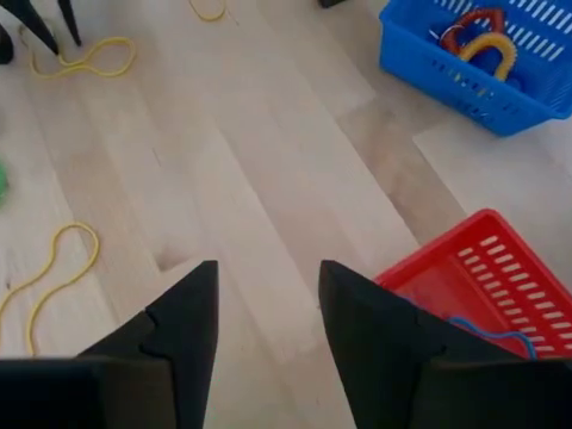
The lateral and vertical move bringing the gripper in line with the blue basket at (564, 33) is 10.2 inches to the right and 3.2 inches up.
